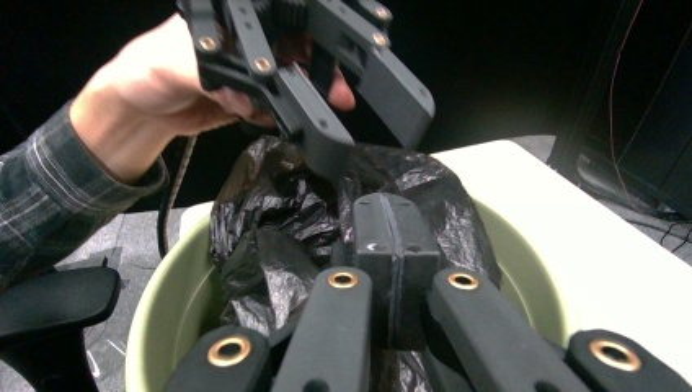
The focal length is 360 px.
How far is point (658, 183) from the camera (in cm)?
140.7
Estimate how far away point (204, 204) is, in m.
0.57
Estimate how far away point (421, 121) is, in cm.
14.0
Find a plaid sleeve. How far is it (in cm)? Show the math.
Position in the image: (61, 196)
Edge pixels: (22, 144), (88, 236)
Size in pixels = √((88 − 22)² + (236 − 144)²) = 113 px
Physical size ≈ 8.0 cm
Depth = focal length × physical size / size in pixels = 360 × 8.0 / 113 = 25.5 cm
